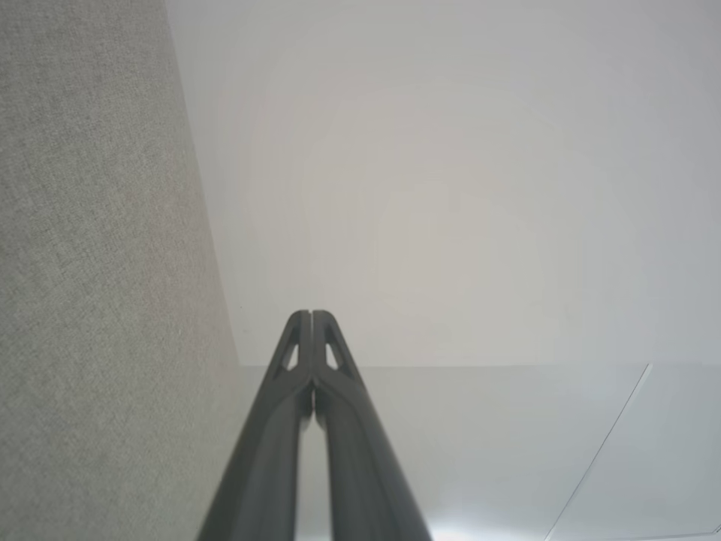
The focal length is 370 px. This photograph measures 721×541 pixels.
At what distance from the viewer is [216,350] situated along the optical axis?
0.395 meters

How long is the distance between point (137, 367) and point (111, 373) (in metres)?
0.027

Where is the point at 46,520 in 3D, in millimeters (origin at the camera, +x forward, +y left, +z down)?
(153, 147, 119)

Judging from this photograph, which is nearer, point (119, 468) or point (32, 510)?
point (32, 510)

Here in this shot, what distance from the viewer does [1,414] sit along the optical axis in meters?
0.128

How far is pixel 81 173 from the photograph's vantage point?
0.572 feet

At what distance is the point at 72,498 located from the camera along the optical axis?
169mm

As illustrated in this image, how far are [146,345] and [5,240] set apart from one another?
12.4 cm

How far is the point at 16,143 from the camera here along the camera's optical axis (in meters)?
0.134

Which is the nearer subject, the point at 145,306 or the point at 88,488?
the point at 88,488

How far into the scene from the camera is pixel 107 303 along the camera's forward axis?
194mm

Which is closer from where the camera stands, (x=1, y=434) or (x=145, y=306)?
(x=1, y=434)

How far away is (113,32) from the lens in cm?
20.5

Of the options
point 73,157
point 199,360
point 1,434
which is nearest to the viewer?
point 1,434

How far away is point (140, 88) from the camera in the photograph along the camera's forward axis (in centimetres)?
23.8

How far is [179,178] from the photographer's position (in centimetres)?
30.3

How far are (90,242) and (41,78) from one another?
0.082 m

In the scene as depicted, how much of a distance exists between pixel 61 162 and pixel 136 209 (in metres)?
0.068

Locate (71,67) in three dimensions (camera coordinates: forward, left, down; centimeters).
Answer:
(16.7, 14.9, -10.6)

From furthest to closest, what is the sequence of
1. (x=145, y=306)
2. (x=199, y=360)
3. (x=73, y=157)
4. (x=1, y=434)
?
(x=199, y=360) → (x=145, y=306) → (x=73, y=157) → (x=1, y=434)

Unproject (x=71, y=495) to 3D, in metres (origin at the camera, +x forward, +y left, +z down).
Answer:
(0.168, 0.146, 0.115)

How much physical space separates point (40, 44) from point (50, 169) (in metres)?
0.059

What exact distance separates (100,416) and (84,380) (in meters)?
0.027
